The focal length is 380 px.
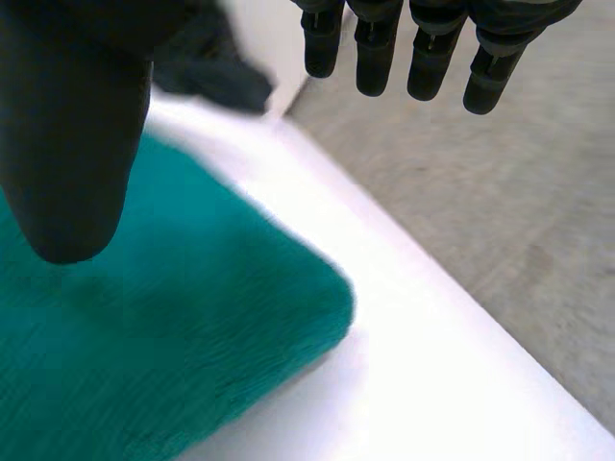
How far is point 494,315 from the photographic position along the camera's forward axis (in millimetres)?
571

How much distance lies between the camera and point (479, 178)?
608 mm

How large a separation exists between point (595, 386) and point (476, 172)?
336 millimetres

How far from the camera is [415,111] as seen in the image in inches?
27.33

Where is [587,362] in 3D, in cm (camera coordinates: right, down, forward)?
(37.3, 17.8, 49.4)

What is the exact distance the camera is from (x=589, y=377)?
490 mm

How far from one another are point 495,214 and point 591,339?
0.682 feet

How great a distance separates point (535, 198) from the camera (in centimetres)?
55.2

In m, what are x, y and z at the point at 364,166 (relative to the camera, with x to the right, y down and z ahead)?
(0.120, -0.121, 0.754)

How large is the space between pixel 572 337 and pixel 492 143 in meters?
0.304

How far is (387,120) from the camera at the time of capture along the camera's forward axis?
73.1cm

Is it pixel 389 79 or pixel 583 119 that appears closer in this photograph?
pixel 583 119

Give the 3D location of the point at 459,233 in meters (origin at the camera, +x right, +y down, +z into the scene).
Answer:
(0.255, 0.011, 0.618)

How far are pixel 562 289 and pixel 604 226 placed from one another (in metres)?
0.099

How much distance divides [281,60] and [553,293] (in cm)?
66.0

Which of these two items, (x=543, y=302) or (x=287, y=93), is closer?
(x=543, y=302)

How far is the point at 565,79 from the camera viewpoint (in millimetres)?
542

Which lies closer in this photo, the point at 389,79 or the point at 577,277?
the point at 577,277

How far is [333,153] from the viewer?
2.653 feet

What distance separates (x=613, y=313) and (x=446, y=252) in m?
0.229

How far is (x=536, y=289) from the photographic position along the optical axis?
0.539m
